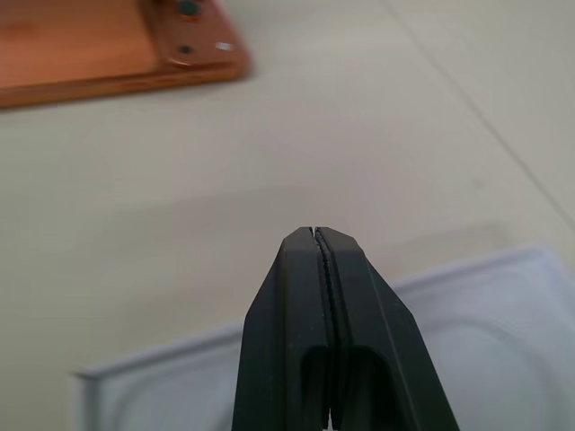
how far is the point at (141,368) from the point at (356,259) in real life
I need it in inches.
About 3.2 in
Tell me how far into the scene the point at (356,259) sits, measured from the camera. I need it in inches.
About 2.9 in
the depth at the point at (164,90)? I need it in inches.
About 7.8 in
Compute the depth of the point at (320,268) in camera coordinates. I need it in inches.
About 2.9 in
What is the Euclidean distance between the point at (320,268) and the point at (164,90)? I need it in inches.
About 6.6 in
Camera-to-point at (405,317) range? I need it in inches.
About 2.5 in
